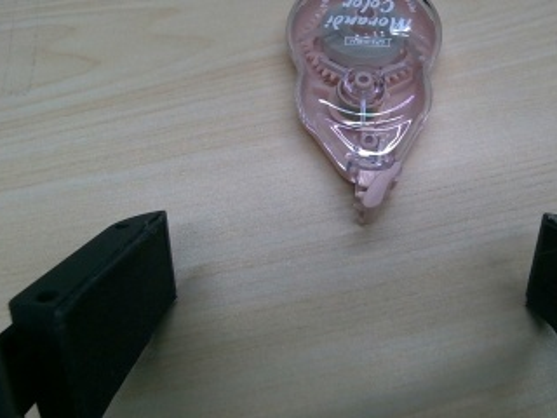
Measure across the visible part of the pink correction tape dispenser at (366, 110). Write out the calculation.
Actual span ~ 3.8 cm
Edges: (300, 110), (427, 110)
Span in pixels = 427 - 300 = 127 px
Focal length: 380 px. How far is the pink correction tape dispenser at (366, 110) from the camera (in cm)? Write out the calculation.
Distance from the camera = focal length * actual span / span in pixels = 380 * 3.8 / 127 = 11.4 cm
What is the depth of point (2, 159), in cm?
11.8
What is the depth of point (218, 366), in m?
0.091
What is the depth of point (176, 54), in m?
0.138
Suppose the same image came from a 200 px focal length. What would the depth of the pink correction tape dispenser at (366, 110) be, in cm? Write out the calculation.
Distance from the camera = focal length * actual span / span in pixels = 200 * 3.8 / 127 = 6.0 cm
